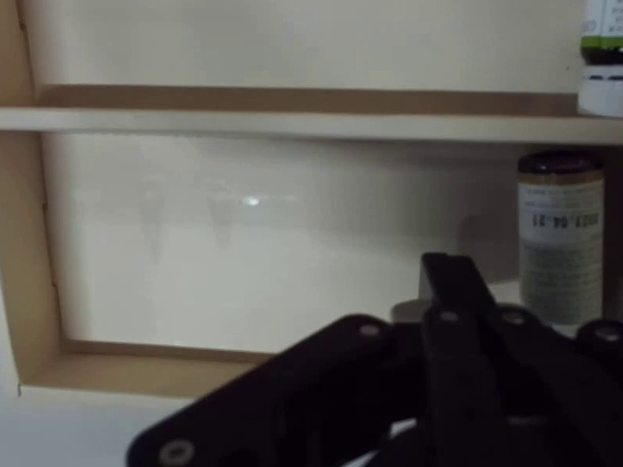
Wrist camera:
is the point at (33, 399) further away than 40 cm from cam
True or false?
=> false
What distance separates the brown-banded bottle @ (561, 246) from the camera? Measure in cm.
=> 16.4 cm
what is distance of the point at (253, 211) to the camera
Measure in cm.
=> 19.4 cm
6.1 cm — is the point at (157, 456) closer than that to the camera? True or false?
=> false
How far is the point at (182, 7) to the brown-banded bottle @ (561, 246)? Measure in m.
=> 0.136 m
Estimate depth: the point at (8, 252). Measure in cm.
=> 19.5 cm
